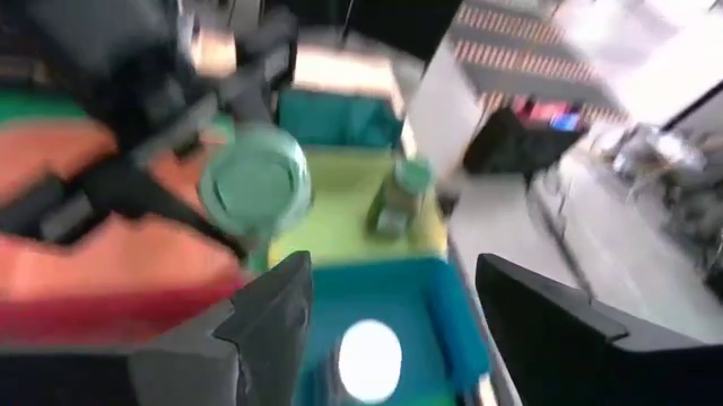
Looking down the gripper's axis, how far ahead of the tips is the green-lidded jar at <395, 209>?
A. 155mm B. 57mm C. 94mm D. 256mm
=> D. 256mm
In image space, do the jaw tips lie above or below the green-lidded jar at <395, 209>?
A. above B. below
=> B. below
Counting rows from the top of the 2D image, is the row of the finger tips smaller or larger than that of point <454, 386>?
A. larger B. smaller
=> B. smaller
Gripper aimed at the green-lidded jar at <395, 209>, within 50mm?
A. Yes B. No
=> B. No
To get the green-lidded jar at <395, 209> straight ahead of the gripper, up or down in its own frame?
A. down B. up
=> A. down
